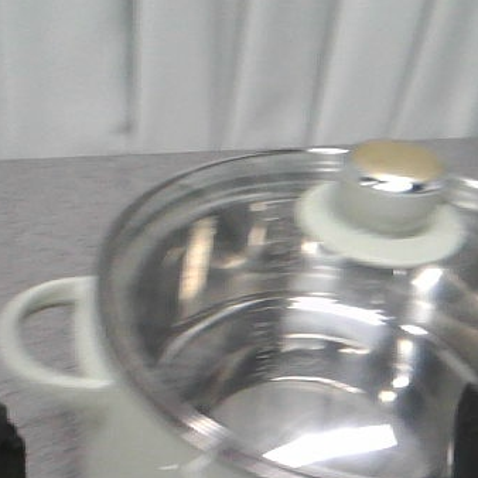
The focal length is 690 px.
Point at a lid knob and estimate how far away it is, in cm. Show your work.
Position in the image: (392, 180)
Edges: (341, 175), (440, 199)
Size in pixels = sqrt((440 - 341)**2 + (199 - 175)**2) = 102 px
Real size ~ 4.0 cm
Distance from the camera = focal length * real size / size in pixels = 690 * 4.0 / 102 = 27.1 cm
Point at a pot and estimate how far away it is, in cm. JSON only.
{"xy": [292, 311], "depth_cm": 41.2}
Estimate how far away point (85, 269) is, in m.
0.522
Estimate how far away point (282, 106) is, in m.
0.702
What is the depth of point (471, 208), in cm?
38.2
